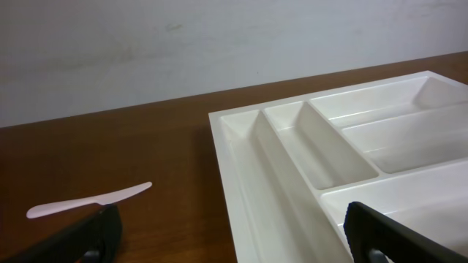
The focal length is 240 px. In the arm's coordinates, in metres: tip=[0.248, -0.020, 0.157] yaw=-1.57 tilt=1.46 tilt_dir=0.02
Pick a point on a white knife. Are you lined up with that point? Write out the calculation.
White knife: pixel (41, 210)
Going straight down, the gripper lands: below the picture
Gap right in the picture ≈ -0.299 m
Gap up in the picture ≈ 0.159 m
Picture right, in the arm's axes = (cos(yaw), sin(yaw)) = (cos(-1.57), sin(-1.57)) = (0.001, -1.000)
Picture up, in the arm's axes = (-sin(yaw), cos(yaw)) = (1.000, 0.001)
Move = gap right × picture right + gap up × picture up = -0.299 × (0.001, -1.000) + 0.159 × (1.000, 0.001) = (0.159, 0.299) m
Target = tip + move = (0.248, -0.020) + (0.159, 0.299) = (0.407, 0.279) m
Distance to move = √(0.159² + 0.299²) = 0.339 m
Lined up (within 0.02 m)? 0.339 ≥ 0.02, so no
